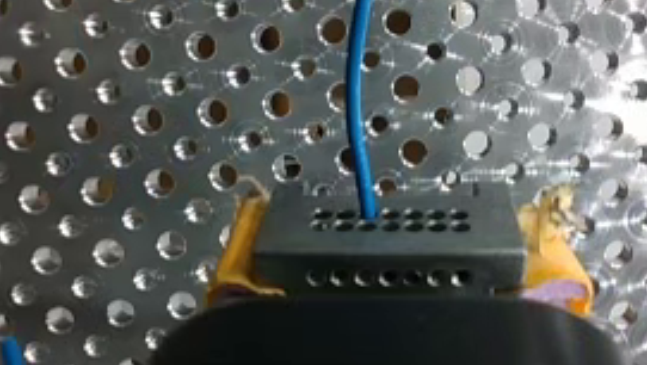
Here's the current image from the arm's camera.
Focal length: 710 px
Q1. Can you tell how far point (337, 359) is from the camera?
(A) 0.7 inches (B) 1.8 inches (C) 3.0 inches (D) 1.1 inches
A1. C

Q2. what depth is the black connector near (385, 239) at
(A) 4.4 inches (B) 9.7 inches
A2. A

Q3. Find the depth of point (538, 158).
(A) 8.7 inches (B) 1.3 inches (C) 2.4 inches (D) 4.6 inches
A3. A

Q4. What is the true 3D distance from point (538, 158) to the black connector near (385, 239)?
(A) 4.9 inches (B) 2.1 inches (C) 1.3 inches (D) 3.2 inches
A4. A

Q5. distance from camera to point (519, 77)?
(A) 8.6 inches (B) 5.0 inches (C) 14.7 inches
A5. A

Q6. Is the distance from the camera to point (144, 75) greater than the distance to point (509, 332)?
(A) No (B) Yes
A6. B

